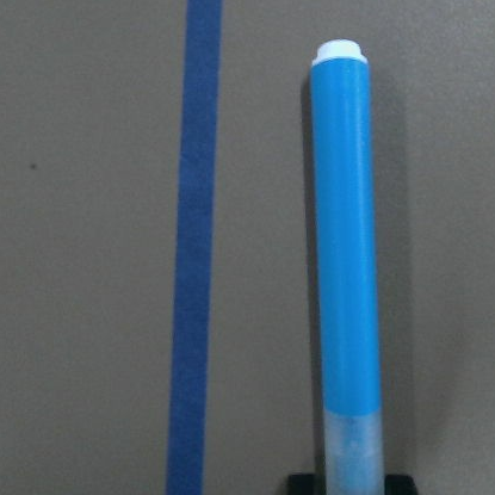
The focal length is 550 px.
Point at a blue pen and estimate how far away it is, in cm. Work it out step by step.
Position in the image: (340, 84)
Edge pixels: (319, 268), (375, 266)
Size in pixels = √((375 - 319)² + (268 - 266)²) = 56 px
Real size ≈ 1.5 cm
Distance from the camera = focal length · real size / size in pixels = 550 · 1.5 / 56 = 14.7 cm
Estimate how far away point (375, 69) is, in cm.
15.8
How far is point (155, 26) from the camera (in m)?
0.158
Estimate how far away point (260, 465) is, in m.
0.153
